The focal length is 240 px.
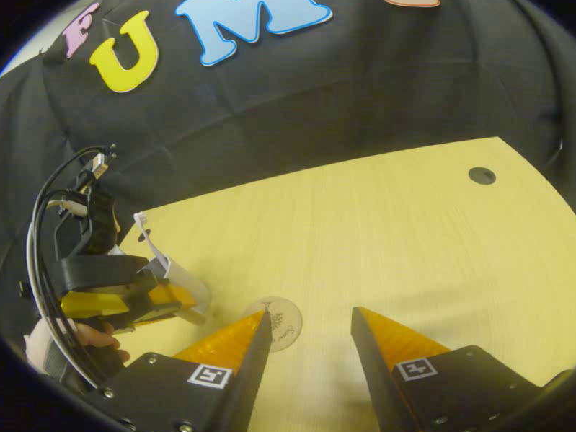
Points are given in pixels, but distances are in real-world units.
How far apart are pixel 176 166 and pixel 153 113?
9.61 inches

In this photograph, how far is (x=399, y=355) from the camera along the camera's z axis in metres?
0.08

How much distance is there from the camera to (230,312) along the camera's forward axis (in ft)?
1.04

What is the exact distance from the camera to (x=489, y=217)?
26.3 cm

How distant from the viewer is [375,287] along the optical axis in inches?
10.66

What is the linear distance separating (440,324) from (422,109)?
48.9cm

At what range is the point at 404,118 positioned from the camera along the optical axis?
0.46 m

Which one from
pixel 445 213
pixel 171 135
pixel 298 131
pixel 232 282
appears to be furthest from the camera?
pixel 171 135

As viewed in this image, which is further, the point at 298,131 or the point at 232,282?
the point at 298,131

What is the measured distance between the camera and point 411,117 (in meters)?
0.45

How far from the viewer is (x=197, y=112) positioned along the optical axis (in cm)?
60.0

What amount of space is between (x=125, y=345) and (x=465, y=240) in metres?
0.62

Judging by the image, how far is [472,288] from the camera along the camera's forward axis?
0.680 ft

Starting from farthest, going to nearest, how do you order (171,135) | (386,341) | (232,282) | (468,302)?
(171,135) > (232,282) > (468,302) > (386,341)

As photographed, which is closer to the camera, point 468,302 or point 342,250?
point 468,302

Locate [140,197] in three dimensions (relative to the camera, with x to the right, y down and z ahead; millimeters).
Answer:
(-705, -107, 982)

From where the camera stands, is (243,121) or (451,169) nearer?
(451,169)

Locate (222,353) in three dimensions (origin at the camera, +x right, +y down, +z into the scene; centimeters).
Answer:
(-3.3, 7.5, 9.4)

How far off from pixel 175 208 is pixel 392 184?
0.63 meters

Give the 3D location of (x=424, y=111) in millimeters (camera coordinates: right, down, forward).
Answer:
(303, -274, 427)

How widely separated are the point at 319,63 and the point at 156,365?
577 millimetres

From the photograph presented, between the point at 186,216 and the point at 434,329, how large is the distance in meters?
0.64

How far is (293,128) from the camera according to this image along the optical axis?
0.56 meters
